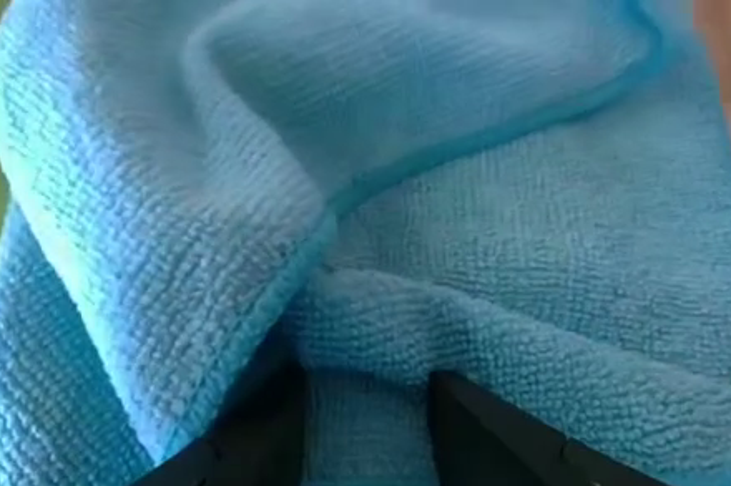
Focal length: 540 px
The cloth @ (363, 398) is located 0.7 cm from the end effector's fingertips.
